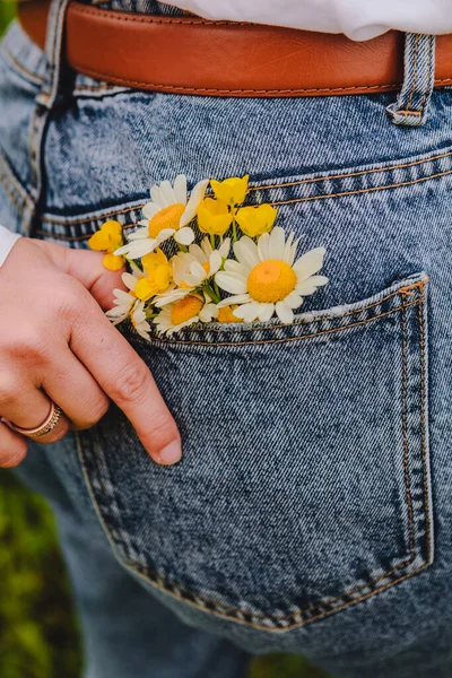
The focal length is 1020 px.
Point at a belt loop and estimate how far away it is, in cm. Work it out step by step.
Pixel: (415, 81)
Opposite edges: (407, 125), (424, 35)
Size in the image = sqrt((424 - 407)^2 + (125 - 35)^2) = 92 px
True size: about 3.6 cm
Depth = focal length * true size / size in the image = 1020 * 3.6 / 92 = 39.9 cm
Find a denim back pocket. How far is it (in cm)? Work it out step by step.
Pixel: (280, 463)
Opposite edges: (135, 568), (426, 355)
Size in the image = sqrt((426 - 135)^2 + (568 - 355)^2) = 361 px
True size: about 15.3 cm
Depth = focal length * true size / size in the image = 1020 * 15.3 / 361 = 43.2 cm
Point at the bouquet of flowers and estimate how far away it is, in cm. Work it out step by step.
Pixel: (207, 264)
Opposite edges: (89, 244), (322, 262)
Size in the image = sqrt((322 - 89)^2 + (262 - 244)^2) = 234 px
True size: about 9.3 cm
Depth = focal length * true size / size in the image = 1020 * 9.3 / 234 = 40.5 cm
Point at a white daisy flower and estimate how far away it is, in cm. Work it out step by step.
Pixel: (269, 277)
Opposite edges: (218, 304), (323, 257)
Size in the image = sqrt((323 - 218)^2 + (304 - 257)^2) = 115 px
True size: about 4.5 cm
Depth = focal length * true size / size in the image = 1020 * 4.5 / 115 = 39.9 cm
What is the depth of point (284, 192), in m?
0.407
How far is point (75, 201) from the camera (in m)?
0.458
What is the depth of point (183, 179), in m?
0.406
